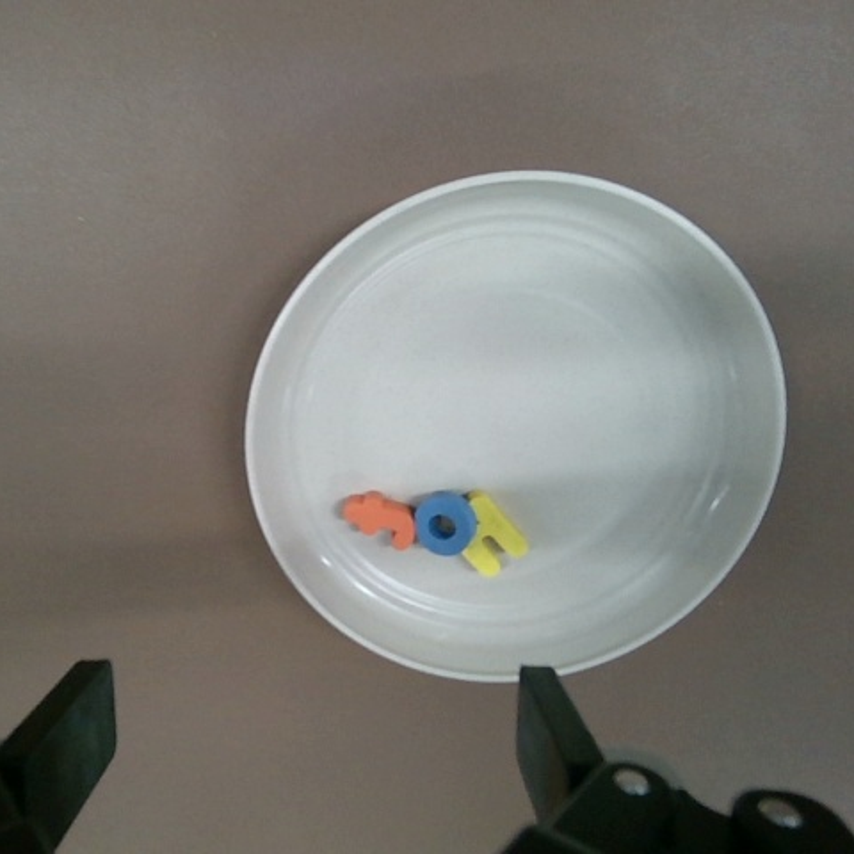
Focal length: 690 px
[INFO] beige plate pixel: column 648, row 321
